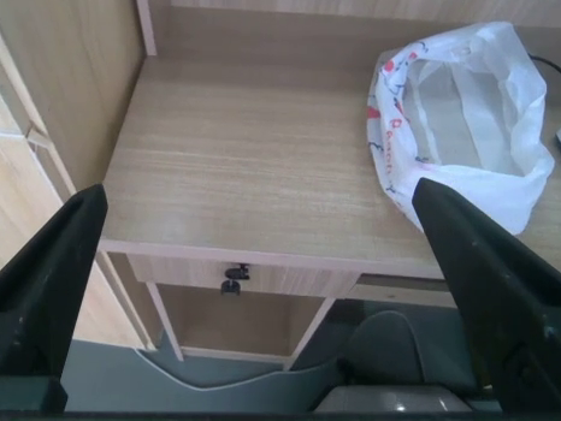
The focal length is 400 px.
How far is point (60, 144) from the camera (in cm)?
41.4
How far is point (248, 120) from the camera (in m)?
0.539
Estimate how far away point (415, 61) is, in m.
0.555
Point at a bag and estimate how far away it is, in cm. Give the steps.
Pixel: (456, 108)
Edge pixels: (369, 141), (542, 124)
Span in pixels = √((542 − 369)² + (141 − 124)²) = 174 px
True span ≈ 22.5 cm
Depth = focal length × true span ÷ span in pixels = 400 × 22.5 ÷ 174 = 51.7 cm
